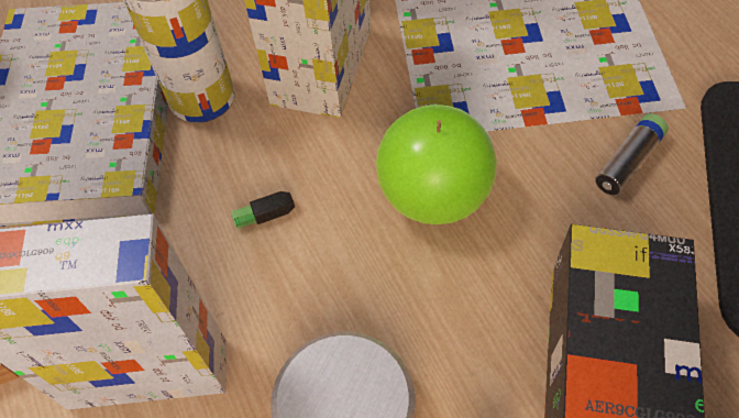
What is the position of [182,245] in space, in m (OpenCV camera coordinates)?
(-0.134, 0.026, 0.518)

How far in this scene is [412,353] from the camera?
0.470 meters

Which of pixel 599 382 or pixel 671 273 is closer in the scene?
pixel 599 382

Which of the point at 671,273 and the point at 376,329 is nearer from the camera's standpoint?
the point at 671,273

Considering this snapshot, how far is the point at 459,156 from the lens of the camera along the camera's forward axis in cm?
46.1

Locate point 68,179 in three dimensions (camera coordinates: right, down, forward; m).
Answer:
(-0.213, -0.021, 0.515)

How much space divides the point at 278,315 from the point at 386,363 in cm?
9.3

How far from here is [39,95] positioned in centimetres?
55.7

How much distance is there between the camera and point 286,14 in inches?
19.22

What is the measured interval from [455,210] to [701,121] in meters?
0.227

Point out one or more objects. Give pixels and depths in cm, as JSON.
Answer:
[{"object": "book", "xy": [65, 122], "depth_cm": 54.2}, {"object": "box", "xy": [81, 309], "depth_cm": 33.9}, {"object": "battery", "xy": [631, 154], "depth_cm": 51.8}]

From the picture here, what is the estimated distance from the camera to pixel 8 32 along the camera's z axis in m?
0.593

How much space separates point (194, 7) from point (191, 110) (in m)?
0.096

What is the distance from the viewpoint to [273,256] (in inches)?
20.11

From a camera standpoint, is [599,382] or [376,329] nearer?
[599,382]

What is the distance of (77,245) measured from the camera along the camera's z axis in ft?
1.086

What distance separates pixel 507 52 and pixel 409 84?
88mm

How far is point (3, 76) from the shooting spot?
568 mm
